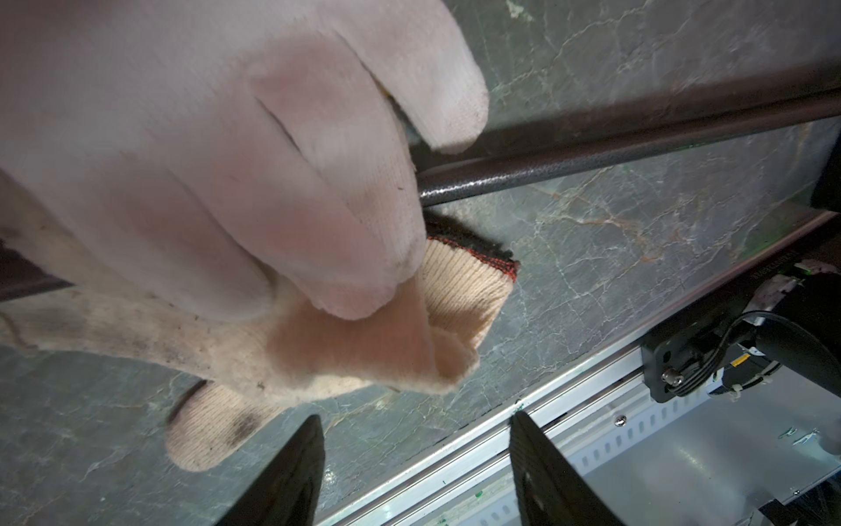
Operator: Robot, is the white glove under 9 inches from your finger tips?
Robot: yes
